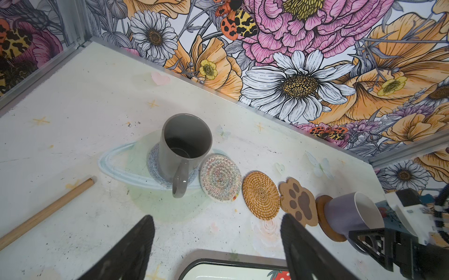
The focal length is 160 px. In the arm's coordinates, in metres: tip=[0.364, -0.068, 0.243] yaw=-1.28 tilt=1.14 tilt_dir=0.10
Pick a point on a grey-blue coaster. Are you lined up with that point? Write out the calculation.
Grey-blue coaster: pixel (152, 161)
Going straight down, the gripper lands at: (163, 248)
Gap right in the image ≈ -0.050 m
Gap up in the image ≈ 0.136 m
Image right, in the arm's axes = (cos(yaw), sin(yaw)) = (cos(-1.28), sin(-1.28)) = (0.287, -0.958)
Image up, in the arm's axes = (-sin(yaw), cos(yaw)) = (0.958, 0.287)
Move = gap right × image right + gap up × image up = -0.050 × (0.287, -0.958) + 0.136 × (0.958, 0.287) = (0.116, 0.087) m
Goal = tip + move = (0.364, -0.068) + (0.116, 0.087) = (0.480, 0.019) m
Length of the move = √(0.116² + 0.087²) = 0.145 m
Lined up (within 0.02 m)? 0.145 ≥ 0.02, so no
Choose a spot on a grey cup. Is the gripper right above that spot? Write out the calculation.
Grey cup: pixel (186, 137)
Going straight down, the gripper lands at: (163, 248)
Gap right in the image ≈ 0.001 m
Gap up in the image ≈ 0.168 m
Image right, in the arm's axes = (cos(yaw), sin(yaw)) = (cos(-1.28), sin(-1.28)) = (0.287, -0.958)
Image up, in the arm's axes = (-sin(yaw), cos(yaw)) = (0.958, 0.287)
Move = gap right × image right + gap up × image up = 0.001 × (0.287, -0.958) + 0.168 × (0.958, 0.287) = (0.161, 0.047) m
Goal = tip + move = (0.364, -0.068) + (0.161, 0.047) = (0.525, -0.021) m
Length of the move = √(0.161² + 0.047²) = 0.168 m
Lined up (within 0.02 m)? 0.168 ≥ 0.02, so no
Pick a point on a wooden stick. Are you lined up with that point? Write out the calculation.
Wooden stick: pixel (52, 208)
Going straight down, the gripper lands at: (163, 248)
Gap right in the image ≈ -0.166 m
Gap up in the image ≈ 0.042 m
Image right, in the arm's axes = (cos(yaw), sin(yaw)) = (cos(-1.28), sin(-1.28)) = (0.287, -0.958)
Image up, in the arm's axes = (-sin(yaw), cos(yaw)) = (0.958, 0.287)
Move = gap right × image right + gap up × image up = -0.166 × (0.287, -0.958) + 0.042 × (0.958, 0.287) = (-0.007, 0.171) m
Goal = tip + move = (0.364, -0.068) + (-0.007, 0.171) = (0.357, 0.103) m
Length of the move = √((-0.007)² + 0.171²) = 0.171 m
Lined up (within 0.02 m)? 0.171 ≥ 0.02, so no
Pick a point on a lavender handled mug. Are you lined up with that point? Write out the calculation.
Lavender handled mug: pixel (351, 211)
Going straight down, the gripper lands at: (163, 248)
Gap right in the image ≈ 0.398 m
Gap up in the image ≈ 0.067 m
Image right, in the arm's axes = (cos(yaw), sin(yaw)) = (cos(-1.28), sin(-1.28)) = (0.287, -0.958)
Image up, in the arm's axes = (-sin(yaw), cos(yaw)) = (0.958, 0.287)
Move = gap right × image right + gap up × image up = 0.398 × (0.287, -0.958) + 0.067 × (0.958, 0.287) = (0.178, -0.362) m
Goal = tip + move = (0.364, -0.068) + (0.178, -0.362) = (0.542, -0.430) m
Length of the move = √(0.178² + (-0.362)²) = 0.403 m
Lined up (within 0.02 m)? 0.403 ≥ 0.02, so no
